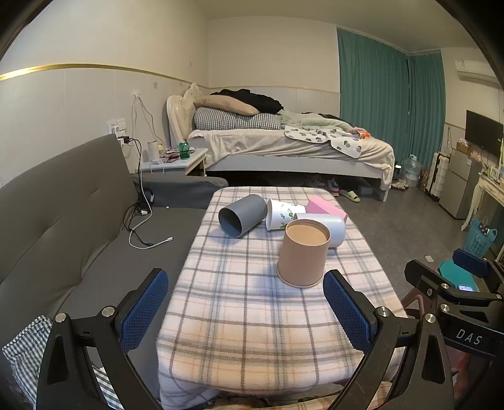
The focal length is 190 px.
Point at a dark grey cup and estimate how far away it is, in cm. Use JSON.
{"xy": [244, 214], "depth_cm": 40.3}
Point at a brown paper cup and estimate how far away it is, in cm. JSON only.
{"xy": [303, 252], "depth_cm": 26.8}
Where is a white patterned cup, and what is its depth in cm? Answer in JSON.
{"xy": [280, 212], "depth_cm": 40.8}
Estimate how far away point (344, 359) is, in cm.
17.8
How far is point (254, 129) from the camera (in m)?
1.58
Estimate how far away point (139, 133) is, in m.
1.11
